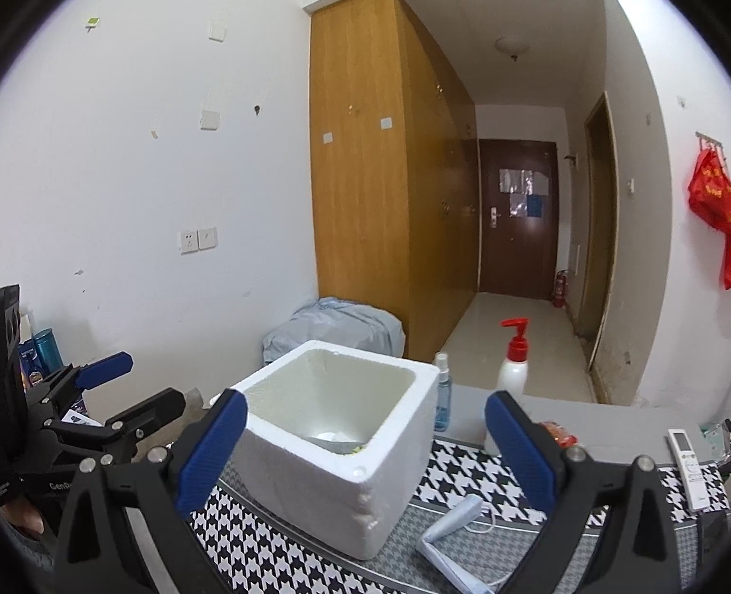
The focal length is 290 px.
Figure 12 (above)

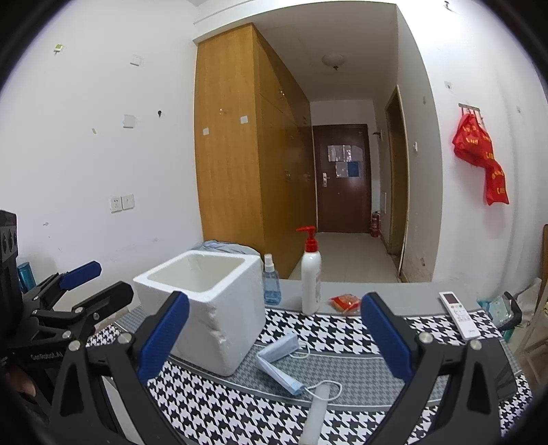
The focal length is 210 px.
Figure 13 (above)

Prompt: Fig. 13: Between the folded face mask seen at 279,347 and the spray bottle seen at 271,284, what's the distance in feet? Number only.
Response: 0.7

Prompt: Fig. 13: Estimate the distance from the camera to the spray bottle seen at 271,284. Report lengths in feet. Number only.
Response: 1.7

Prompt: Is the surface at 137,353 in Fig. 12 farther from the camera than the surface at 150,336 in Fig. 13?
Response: Yes

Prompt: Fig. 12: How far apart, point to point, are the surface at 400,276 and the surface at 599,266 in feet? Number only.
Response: 6.5

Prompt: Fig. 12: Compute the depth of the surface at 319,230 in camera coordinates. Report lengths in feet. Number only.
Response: 5.4

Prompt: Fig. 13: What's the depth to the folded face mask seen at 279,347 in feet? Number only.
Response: 1.0

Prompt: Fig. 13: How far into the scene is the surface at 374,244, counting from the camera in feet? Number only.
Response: 10.0

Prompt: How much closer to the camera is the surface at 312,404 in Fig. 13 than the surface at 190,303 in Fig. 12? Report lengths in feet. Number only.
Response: 2.7

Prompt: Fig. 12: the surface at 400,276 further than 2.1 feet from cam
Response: Yes

